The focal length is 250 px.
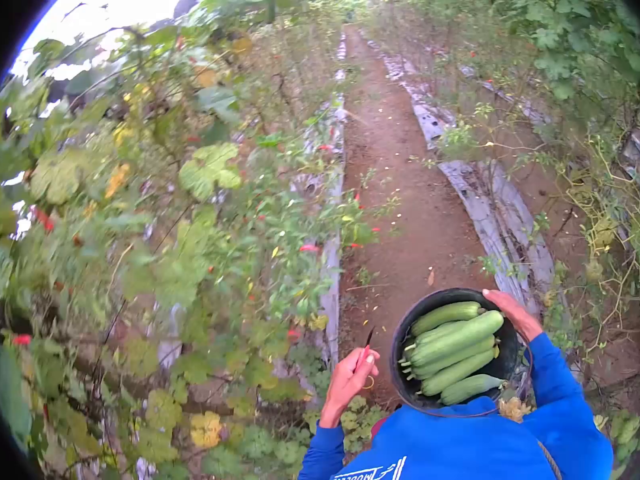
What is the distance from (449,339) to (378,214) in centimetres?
69.5

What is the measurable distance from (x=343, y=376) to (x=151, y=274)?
1.511 ft

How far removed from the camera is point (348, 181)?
2.178m

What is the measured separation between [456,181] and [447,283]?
0.897 m

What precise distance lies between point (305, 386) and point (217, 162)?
1.310 metres

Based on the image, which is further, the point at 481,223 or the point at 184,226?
the point at 481,223

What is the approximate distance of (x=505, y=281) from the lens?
117.1 centimetres

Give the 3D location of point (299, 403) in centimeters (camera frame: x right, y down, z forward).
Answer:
(-12.5, 86.2, 108.7)

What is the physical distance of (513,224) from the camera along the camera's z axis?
52.70 inches

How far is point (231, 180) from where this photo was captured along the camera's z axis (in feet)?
1.597

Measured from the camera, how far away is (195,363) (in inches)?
19.69

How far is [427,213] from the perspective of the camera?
70.97 inches

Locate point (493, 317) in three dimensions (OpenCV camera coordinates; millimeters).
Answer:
(375, 167, 416)

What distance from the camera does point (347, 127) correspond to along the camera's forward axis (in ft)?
9.010

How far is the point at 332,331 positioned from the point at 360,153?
1.855 meters

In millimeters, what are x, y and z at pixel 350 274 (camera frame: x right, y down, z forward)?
(203, 232, 1617)

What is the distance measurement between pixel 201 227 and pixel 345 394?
44.9cm

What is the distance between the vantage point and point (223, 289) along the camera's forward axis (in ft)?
1.543

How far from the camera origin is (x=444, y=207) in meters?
1.728
